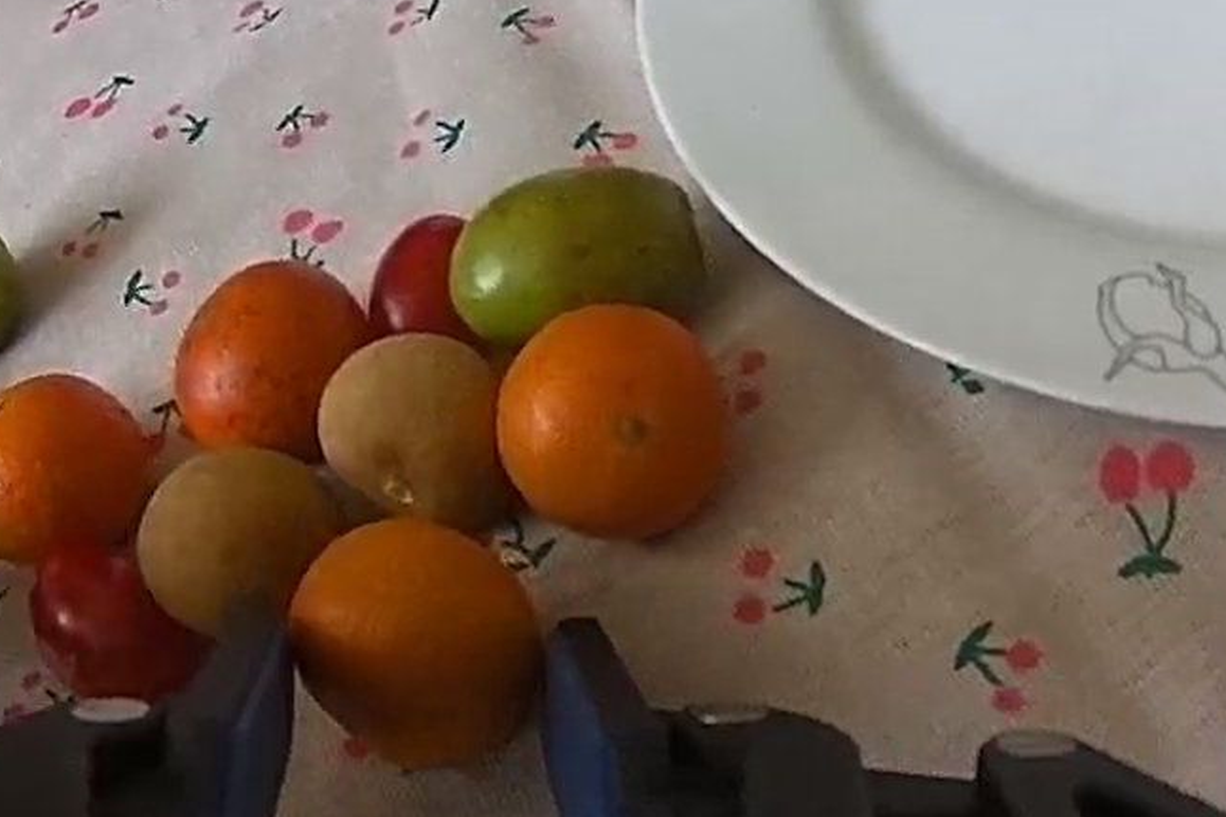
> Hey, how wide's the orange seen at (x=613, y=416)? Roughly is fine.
3 centimeters
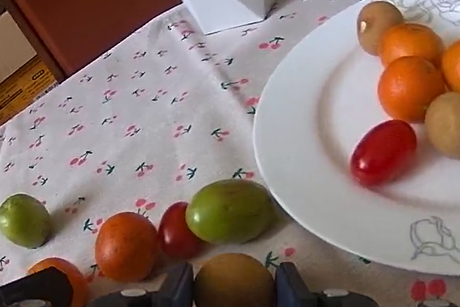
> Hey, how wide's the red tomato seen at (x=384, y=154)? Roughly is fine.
2 centimeters
